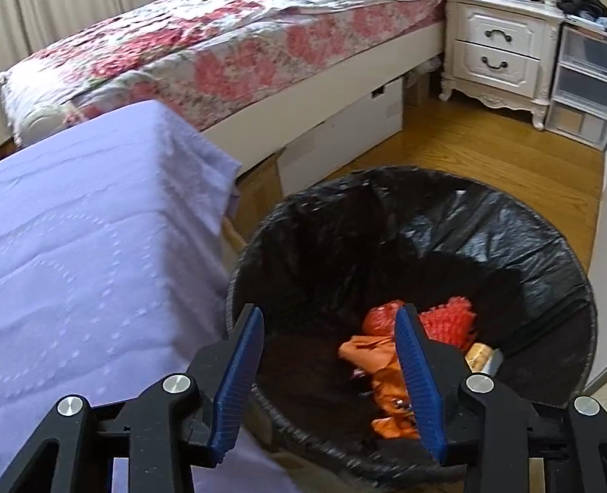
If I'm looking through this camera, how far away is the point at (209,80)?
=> 72.5 centimeters.
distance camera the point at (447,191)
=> 32.6 centimeters.
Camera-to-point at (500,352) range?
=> 26.8 centimeters.
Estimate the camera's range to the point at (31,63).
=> 95.6 centimeters.
